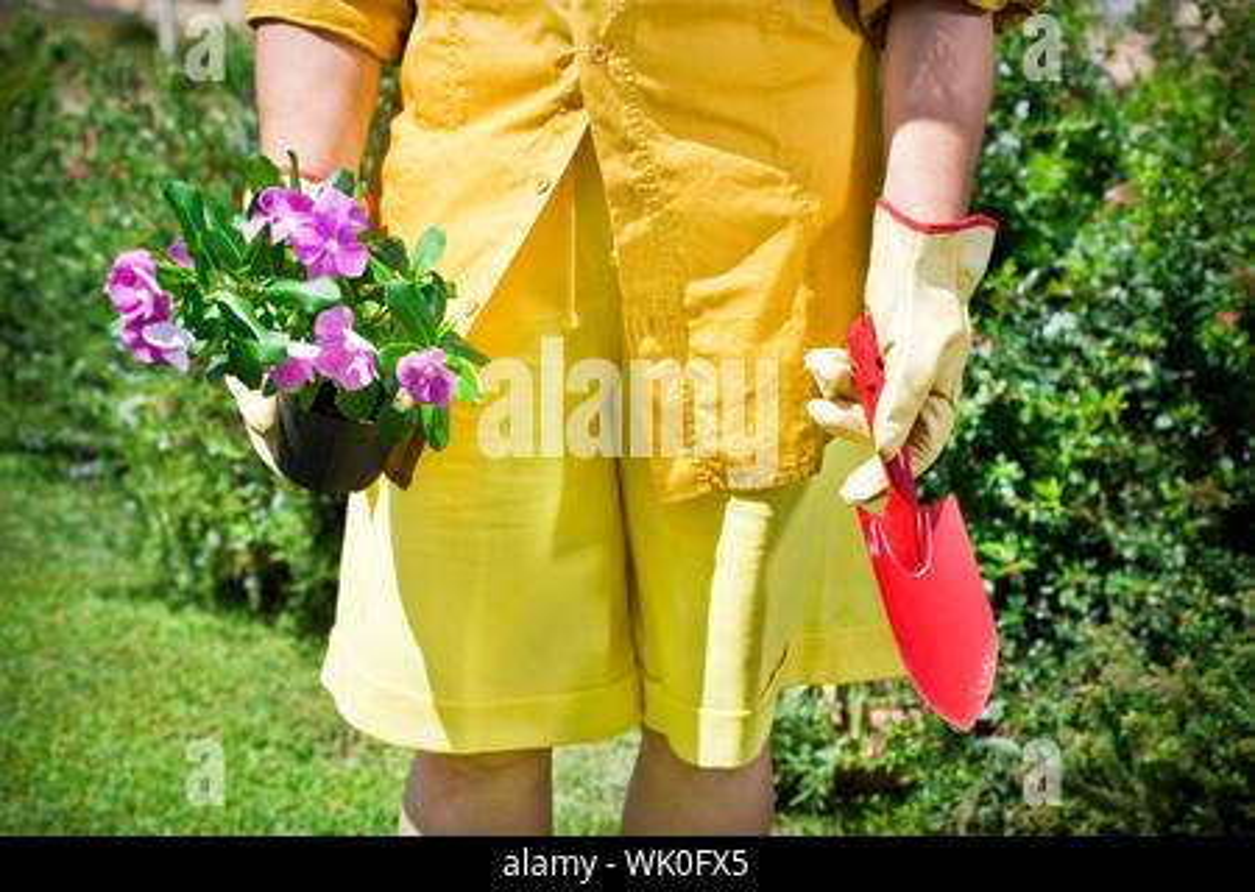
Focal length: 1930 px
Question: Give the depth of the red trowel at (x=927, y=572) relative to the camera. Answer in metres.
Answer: 1.34

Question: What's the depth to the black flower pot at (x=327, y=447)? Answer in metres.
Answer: 1.27

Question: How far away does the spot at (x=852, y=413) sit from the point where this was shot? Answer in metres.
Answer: 1.31

